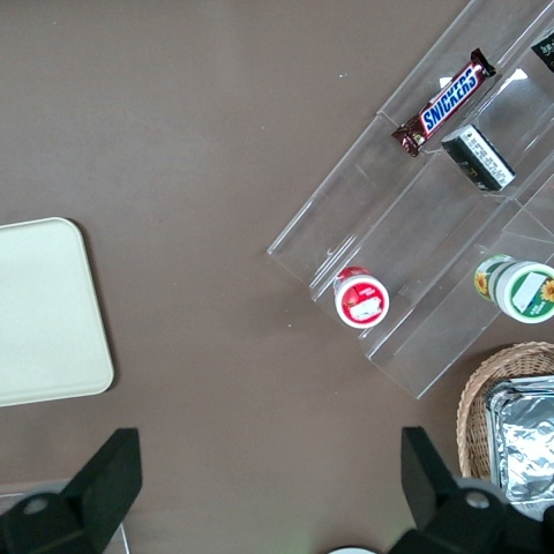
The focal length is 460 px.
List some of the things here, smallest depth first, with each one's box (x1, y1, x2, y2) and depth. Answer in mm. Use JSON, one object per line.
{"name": "white red container", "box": [334, 267, 389, 329], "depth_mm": 414}
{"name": "small black box", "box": [442, 125, 515, 192], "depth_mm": 426}
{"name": "chocolate bar", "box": [392, 48, 495, 157], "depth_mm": 501}

